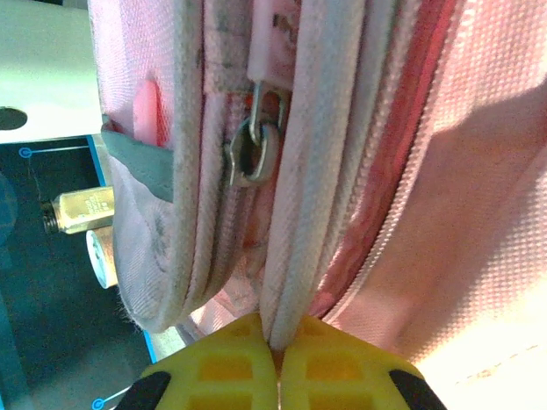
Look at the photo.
Does the spot at pixel column 304, row 246 fall at a range of less than 4 centimeters from the camera? Answer in JSON.
Answer:
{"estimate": false}
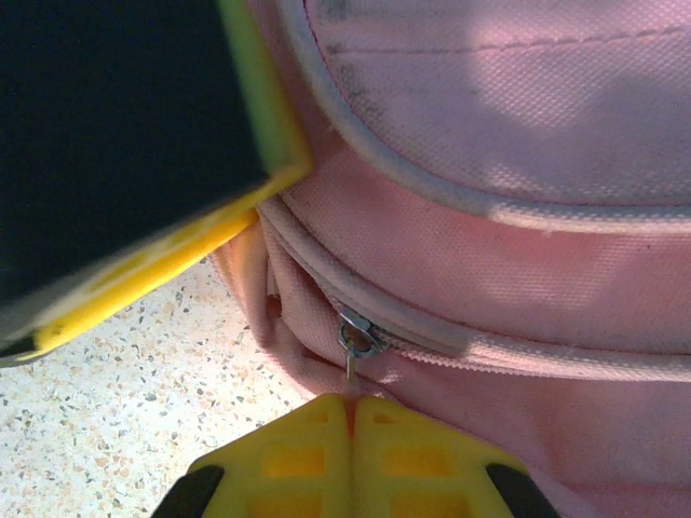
Does the spot at pixel column 560, row 225 fall at a range of less than 5 centimeters from the camera? Answer in JSON.
Answer:
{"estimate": false}
